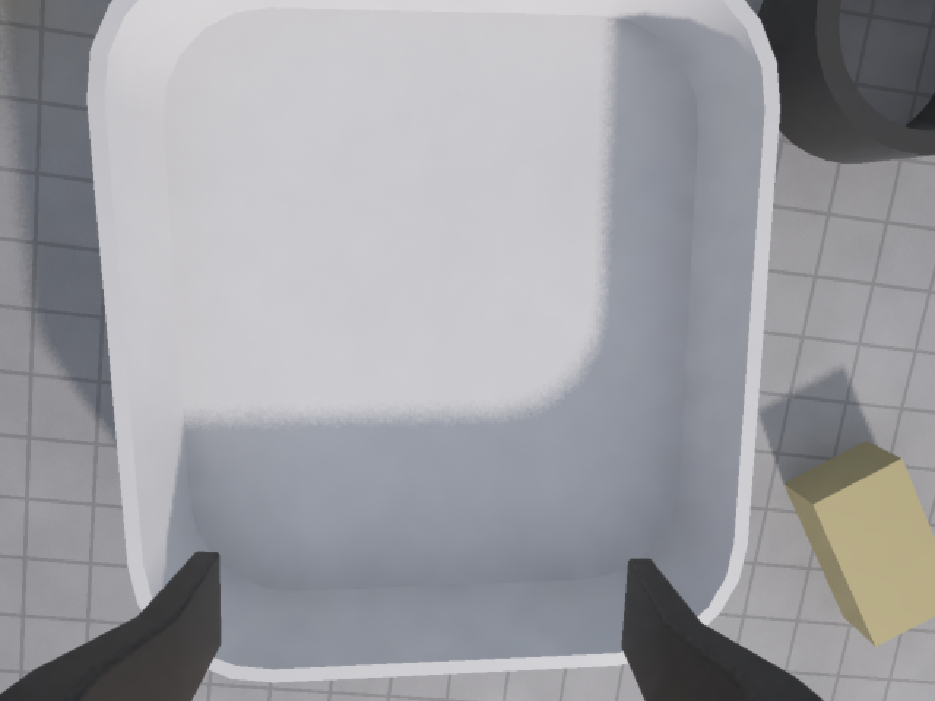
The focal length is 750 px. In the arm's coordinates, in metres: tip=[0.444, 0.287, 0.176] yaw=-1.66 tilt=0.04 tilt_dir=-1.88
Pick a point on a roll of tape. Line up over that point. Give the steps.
Roll of tape: at (830, 94)
Going straight down, the gripper lands at: (414, 397)
Error right in the picture ≈ 0.142 m
Error up in the picture ≈ 0.123 m
Picture right, in the arm's axes = (cos(yaw), sin(yaw)) = (cos(-1.66), sin(-1.66)) = (-0.089, -0.996)
Picture up, in the arm's axes = (-sin(yaw), cos(yaw)) = (0.996, -0.089)
Move = error right * picture right + error up * picture up = 0.142 * (-0.089, -0.996) + 0.123 * (0.996, -0.089) = (0.110, -0.152) m
Target = tip + move = (0.444, 0.287) + (0.110, -0.152) = (0.554, 0.135) m
Length of the move = sqrt(0.110^2 + (-0.152)^2) = 0.188 m
Already lined up (within 0.02 m)? 0.188 >= 0.02, so no
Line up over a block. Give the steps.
Block: at (869, 539)
Going straight down, the gripper lands at: (414, 397)
Error right in the picture ≈ 0.195 m
Error up in the picture ≈ -0.054 m
Picture right, in the arm's axes = (cos(yaw), sin(yaw)) = (cos(-1.66), sin(-1.66)) = (-0.089, -0.996)
Picture up, in the arm's axes = (-sin(yaw), cos(yaw)) = (0.996, -0.089)
Move = error right * picture right + error up * picture up = 0.195 * (-0.089, -0.996) + (-0.054) * (0.996, -0.089) = (-0.071, -0.189) m
Target = tip + move = (0.444, 0.287) + (-0.071, -0.189) = (0.373, 0.098) m
Length of the move = sqrt((-0.071)^2 + (-0.189)^2) = 0.202 m
Already lined up (within 0.02 m)? 0.202 >= 0.02, so no
